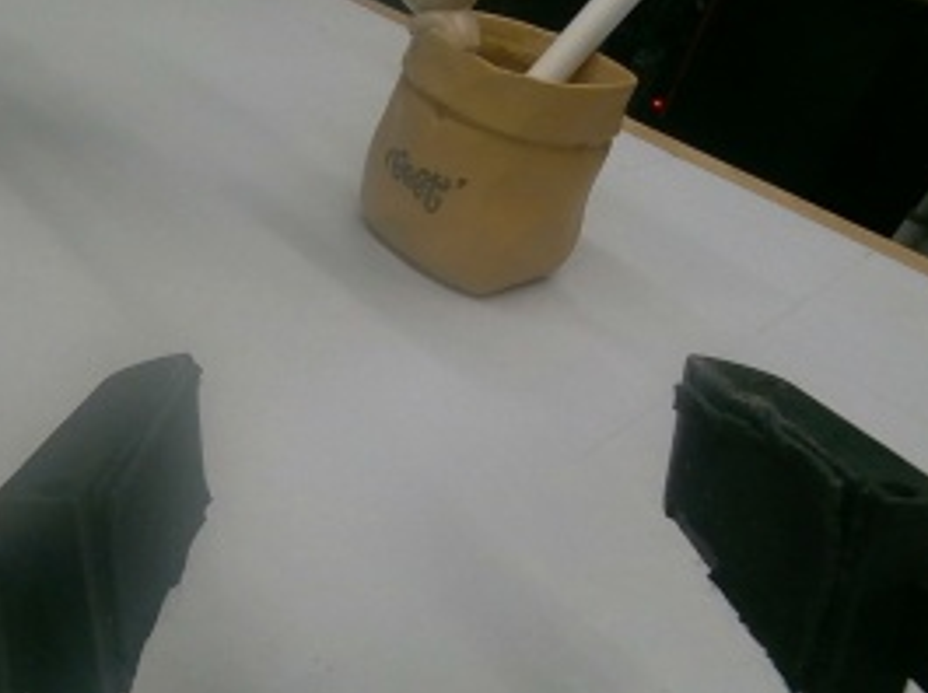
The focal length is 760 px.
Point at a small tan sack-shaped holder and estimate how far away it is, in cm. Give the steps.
Pixel: (488, 148)
Edges: (385, 115), (588, 193)
Apparent span = sqrt((588 - 385)**2 + (193 - 115)**2) = 217 px
Physical span ~ 7.5 cm
Depth = focal length * physical span / apparent span = 760 * 7.5 / 217 = 26.3 cm
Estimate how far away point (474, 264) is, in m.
0.262
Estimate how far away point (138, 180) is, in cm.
29.0
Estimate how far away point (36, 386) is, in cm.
19.3
